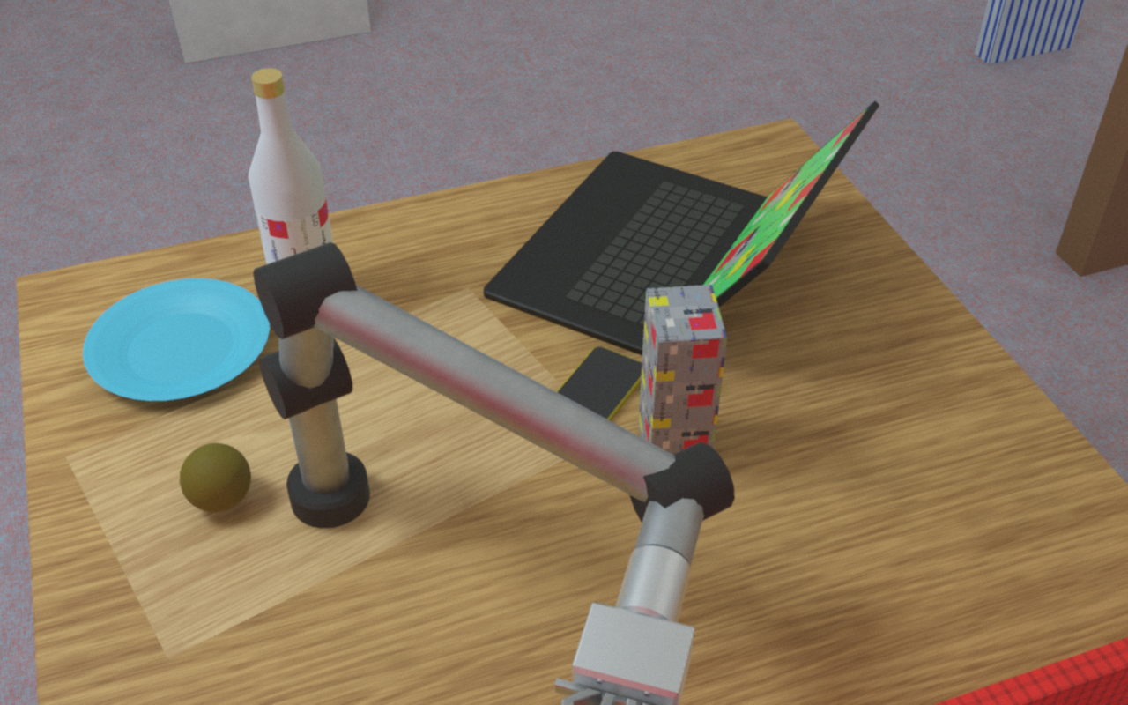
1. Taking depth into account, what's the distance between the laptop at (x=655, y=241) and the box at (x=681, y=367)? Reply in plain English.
The box at (x=681, y=367) lies at a distance from the laptop at (x=655, y=241) of about 1.3 ft.
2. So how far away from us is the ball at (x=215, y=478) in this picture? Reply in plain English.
The z-distance from the camera to the ball at (x=215, y=478) is 3.8 ft.
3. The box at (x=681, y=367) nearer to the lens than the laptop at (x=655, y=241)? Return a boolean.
true
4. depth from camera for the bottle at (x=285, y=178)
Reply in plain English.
The bottle at (x=285, y=178) sits 4.2 ft from the camera.
